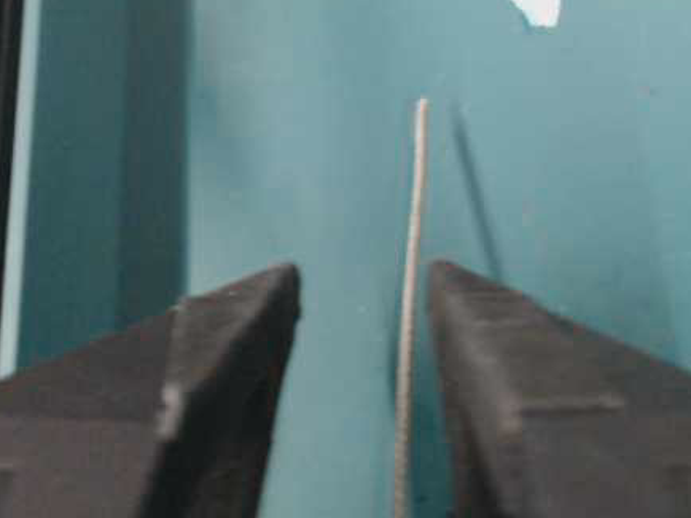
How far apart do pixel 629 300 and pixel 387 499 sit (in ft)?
0.188

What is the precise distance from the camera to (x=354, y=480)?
0.187 m

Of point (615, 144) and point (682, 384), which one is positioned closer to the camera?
point (682, 384)

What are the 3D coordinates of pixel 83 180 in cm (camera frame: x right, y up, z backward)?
(-5.3, 1.6, -21.1)

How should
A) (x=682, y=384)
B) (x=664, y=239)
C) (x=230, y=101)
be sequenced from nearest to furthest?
(x=682, y=384)
(x=664, y=239)
(x=230, y=101)

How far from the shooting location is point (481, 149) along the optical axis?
0.661 ft

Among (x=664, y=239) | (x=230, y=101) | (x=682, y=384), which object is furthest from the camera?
(x=230, y=101)

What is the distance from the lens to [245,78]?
0.698 feet

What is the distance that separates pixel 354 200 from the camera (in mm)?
202

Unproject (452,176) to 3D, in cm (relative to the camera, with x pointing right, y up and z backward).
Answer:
(2.1, 1.6, -20.1)

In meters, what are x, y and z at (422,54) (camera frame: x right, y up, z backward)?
(0.016, 0.041, -0.209)

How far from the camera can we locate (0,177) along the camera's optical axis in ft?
0.619

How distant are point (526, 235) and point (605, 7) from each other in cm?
5.1

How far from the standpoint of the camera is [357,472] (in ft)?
0.615

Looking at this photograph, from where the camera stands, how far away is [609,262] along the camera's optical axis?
192 mm

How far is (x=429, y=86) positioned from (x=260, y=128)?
1.37 inches

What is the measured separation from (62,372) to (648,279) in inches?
4.90

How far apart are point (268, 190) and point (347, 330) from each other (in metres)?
0.033

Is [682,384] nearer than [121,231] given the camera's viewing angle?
Yes

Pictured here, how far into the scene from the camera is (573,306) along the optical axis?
0.624ft

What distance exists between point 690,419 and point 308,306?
11.9 cm

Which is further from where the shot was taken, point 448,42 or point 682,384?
point 448,42

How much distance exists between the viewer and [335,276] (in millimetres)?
198
